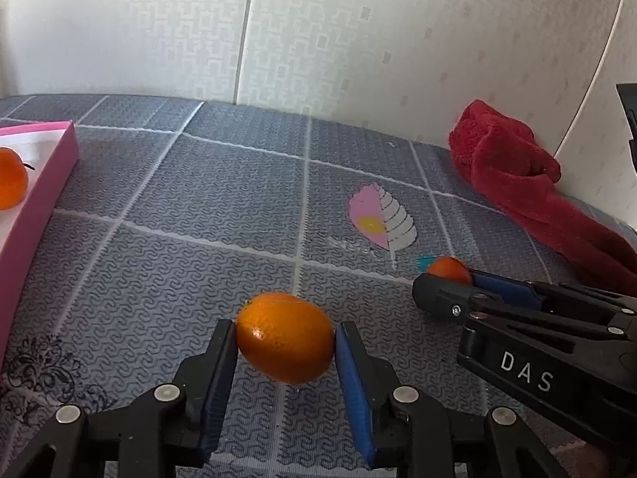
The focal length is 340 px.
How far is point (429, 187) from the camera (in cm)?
26.4
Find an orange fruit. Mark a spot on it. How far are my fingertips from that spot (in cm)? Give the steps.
Where the fingertips would meet: at (283, 328), depth ≈ 13.1 cm
Orange fruit: at (282, 334), depth ≈ 11.2 cm
Ahead = object depth - fingertip depth = 11.2 - 13.1 = -1.9 cm
Right of the fingertips ≈ 0.0 cm
Down from the fingertips ≈ -0.3 cm
Distance = √(ahead² + right² + down²) = √((-1.9)² + 0.0² + (-0.3)²) = 1.9 cm
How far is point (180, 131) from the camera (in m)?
0.251
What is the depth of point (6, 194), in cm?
15.2
